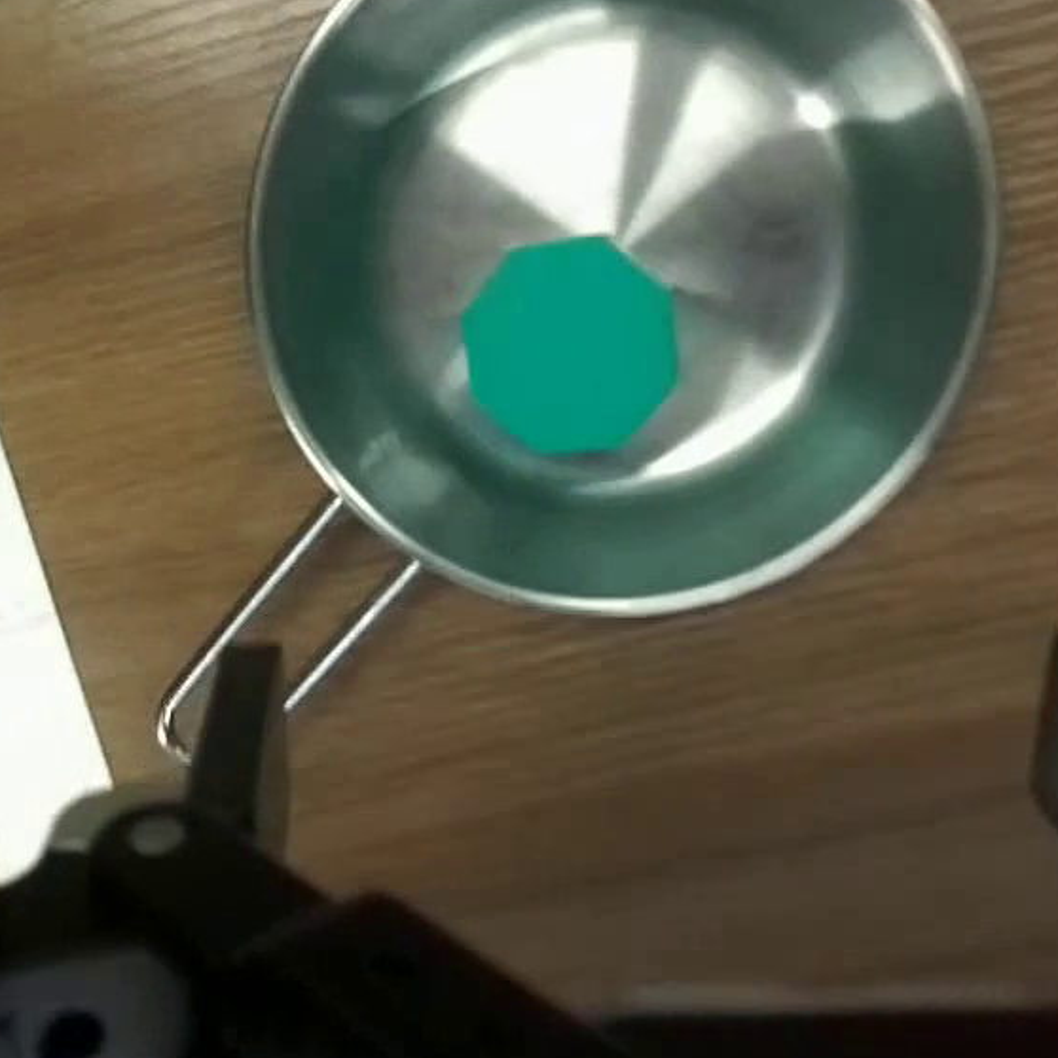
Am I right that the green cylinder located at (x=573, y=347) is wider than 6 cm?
no
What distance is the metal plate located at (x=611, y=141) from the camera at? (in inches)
around 11 in
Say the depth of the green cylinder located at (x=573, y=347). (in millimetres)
around 291 mm
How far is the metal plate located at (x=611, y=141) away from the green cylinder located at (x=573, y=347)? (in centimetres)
around 4 cm
